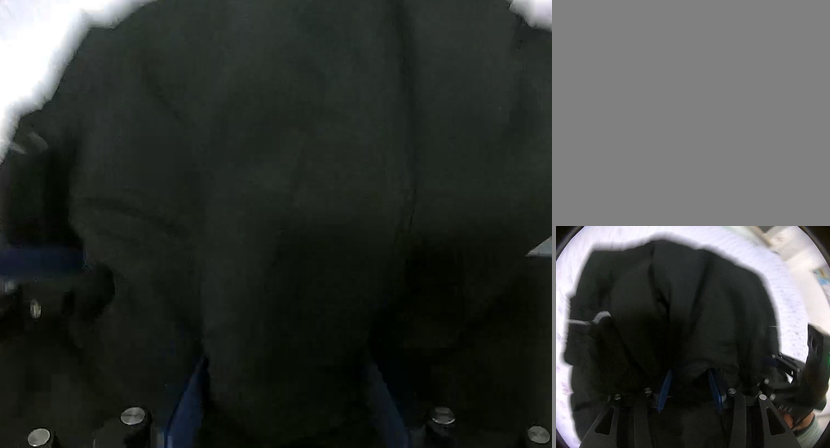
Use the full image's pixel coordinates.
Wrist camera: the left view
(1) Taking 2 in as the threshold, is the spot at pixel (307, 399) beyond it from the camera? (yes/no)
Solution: yes
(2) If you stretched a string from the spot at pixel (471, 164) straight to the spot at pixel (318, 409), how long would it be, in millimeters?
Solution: approx 107 mm
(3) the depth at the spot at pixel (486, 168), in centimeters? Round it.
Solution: Close to 10 cm.
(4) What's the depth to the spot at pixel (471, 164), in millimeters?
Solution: Its depth is about 105 mm.
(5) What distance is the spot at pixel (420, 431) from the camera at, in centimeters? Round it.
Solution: It's roughly 7 cm from the lens.
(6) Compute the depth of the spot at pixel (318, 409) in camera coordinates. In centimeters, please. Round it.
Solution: About 11 cm.
